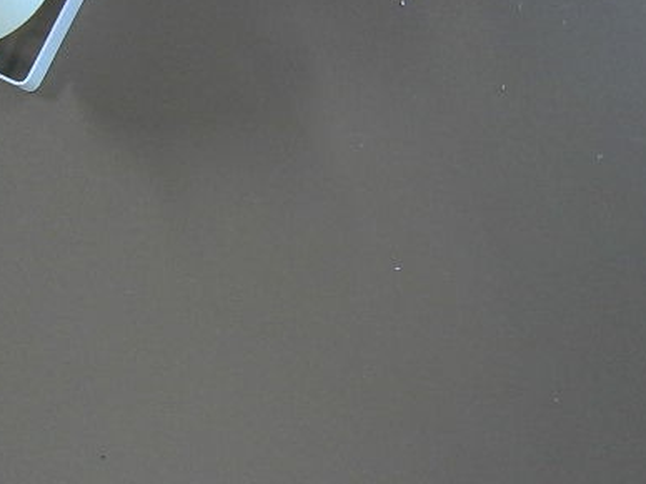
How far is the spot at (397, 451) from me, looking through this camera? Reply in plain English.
Estimated at 388 mm.
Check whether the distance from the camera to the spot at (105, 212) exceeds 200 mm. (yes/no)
Yes.
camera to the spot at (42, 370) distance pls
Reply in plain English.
Close to 387 mm.
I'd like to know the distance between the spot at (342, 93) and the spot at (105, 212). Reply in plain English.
Close to 132 mm.
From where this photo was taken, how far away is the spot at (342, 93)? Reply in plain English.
Close to 392 mm.
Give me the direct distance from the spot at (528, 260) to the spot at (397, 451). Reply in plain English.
Roughly 117 mm in a straight line.
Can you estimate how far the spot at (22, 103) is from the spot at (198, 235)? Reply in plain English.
Just about 110 mm.
